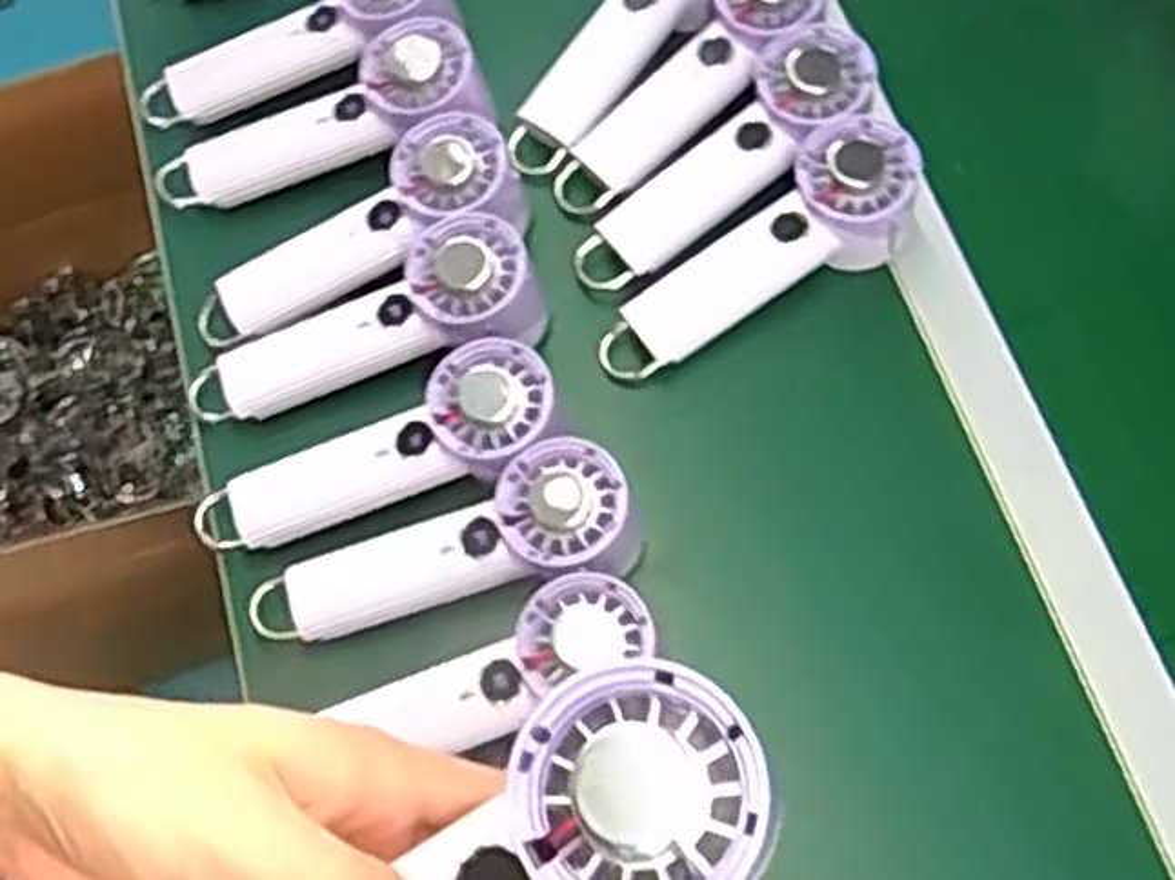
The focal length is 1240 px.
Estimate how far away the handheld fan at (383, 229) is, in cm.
69.4
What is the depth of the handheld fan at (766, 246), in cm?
67.6
